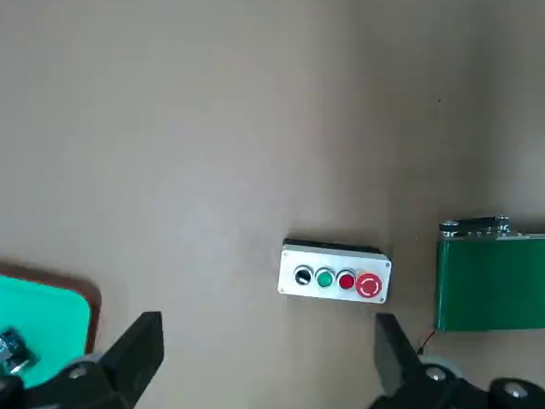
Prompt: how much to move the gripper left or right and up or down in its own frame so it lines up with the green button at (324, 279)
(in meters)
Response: You'd move 0.054 m to the right and 0.117 m down.

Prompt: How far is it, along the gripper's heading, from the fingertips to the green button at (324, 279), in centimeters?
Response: 38.1 cm more.

